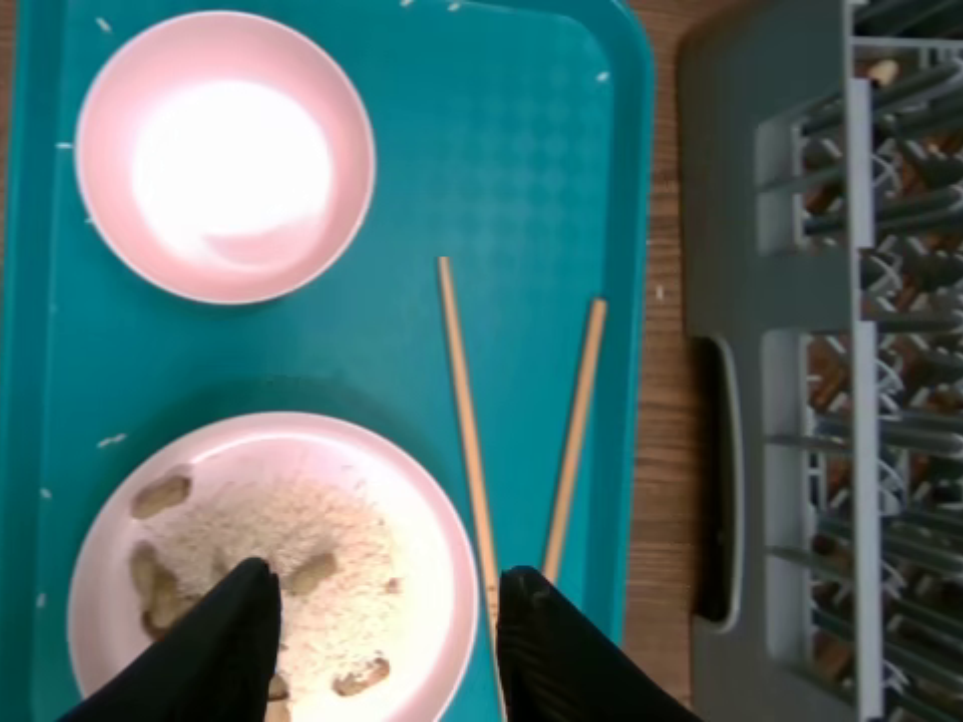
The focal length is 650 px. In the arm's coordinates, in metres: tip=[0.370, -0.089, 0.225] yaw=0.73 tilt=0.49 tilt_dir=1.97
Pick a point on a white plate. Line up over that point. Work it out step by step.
White plate: at (279, 444)
Going straight down, the gripper lands at: (308, 433)
Error right in the image ≈ -0.015 m
Error up in the image ≈ -0.006 m
Image right, in the arm's axes = (cos(yaw), sin(yaw)) = (cos(0.73), sin(0.73)) = (0.745, 0.667)
Image up, in the arm's axes = (-sin(yaw), cos(yaw)) = (-0.667, 0.745)
Move = error right × image right + error up × image up = -0.015 × (0.745, 0.667) + (-0.006) × (-0.667, 0.745) = (-0.007, -0.014) m
Target = tip + move = (0.370, -0.089) + (-0.007, -0.014) = (0.363, -0.103) m
Distance to move = √((-0.007)² + (-0.014)²) = 0.016 m
Already lined up (within 0.02 m)? 0.016 < 0.02, so yes
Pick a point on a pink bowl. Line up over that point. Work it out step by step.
Pink bowl: at (225, 147)
Going straight down, the gripper lands at: (308, 433)
Error right in the image ≈ -0.041 m
Error up in the image ≈ 0.133 m
Image right, in the arm's axes = (cos(yaw), sin(yaw)) = (cos(0.73), sin(0.73)) = (0.745, 0.667)
Image up, in the arm's axes = (-sin(yaw), cos(yaw)) = (-0.667, 0.745)
Move = error right × image right + error up × image up = -0.041 × (0.745, 0.667) + 0.133 × (-0.667, 0.745) = (-0.119, 0.072) m
Target = tip + move = (0.370, -0.089) + (-0.119, 0.072) = (0.251, -0.017) m
Distance to move = √((-0.119)² + 0.072²) = 0.139 m
Already lined up (within 0.02 m)? 0.139 ≥ 0.02, so no
